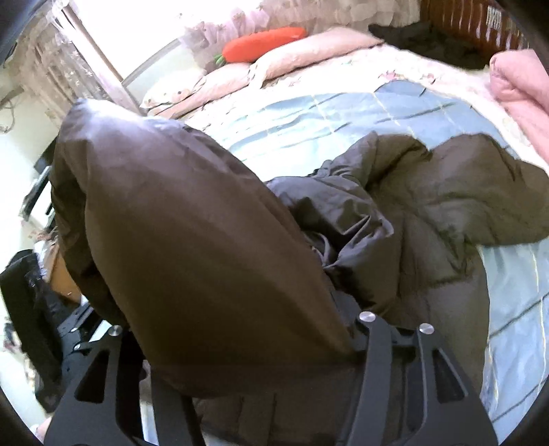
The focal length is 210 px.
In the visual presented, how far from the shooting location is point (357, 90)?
492mm

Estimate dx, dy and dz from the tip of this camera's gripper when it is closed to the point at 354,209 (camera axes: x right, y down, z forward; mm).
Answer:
(87, -53, 81)

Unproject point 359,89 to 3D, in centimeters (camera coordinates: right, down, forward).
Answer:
(26.6, -40.4, 49.4)

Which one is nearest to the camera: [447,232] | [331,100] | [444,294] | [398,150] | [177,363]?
[177,363]

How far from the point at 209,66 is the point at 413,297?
1420mm

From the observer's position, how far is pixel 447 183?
20.1 cm

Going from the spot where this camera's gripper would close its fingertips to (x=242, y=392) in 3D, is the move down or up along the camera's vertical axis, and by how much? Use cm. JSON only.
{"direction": "down", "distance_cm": 3.3}

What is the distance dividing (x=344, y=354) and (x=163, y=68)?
63.57 inches

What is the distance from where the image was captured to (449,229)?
18.1cm

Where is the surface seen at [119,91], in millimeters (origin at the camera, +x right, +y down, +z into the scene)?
(-1088, -958, 982)

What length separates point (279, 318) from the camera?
7.4 cm

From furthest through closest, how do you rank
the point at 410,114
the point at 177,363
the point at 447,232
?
the point at 410,114 > the point at 447,232 > the point at 177,363

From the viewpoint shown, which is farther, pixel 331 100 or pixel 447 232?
pixel 331 100

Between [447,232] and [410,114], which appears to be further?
[410,114]

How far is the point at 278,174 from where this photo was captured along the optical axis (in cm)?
42.7

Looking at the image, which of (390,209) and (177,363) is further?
(390,209)

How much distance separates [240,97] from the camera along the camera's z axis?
78.0cm

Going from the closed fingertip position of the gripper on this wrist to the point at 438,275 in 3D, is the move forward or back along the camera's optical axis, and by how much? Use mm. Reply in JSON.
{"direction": "forward", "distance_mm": 43}

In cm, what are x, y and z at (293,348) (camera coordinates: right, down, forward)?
(0.9, 4.9, 7.2)

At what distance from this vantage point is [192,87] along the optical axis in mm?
853

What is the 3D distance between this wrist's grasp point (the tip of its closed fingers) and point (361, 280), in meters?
0.094

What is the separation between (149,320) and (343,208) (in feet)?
0.657

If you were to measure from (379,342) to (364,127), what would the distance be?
0.456 m

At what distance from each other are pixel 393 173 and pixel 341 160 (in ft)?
0.271

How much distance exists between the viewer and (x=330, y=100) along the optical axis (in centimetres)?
50.0

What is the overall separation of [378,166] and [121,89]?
1674 millimetres

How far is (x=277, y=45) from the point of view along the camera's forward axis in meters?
0.827
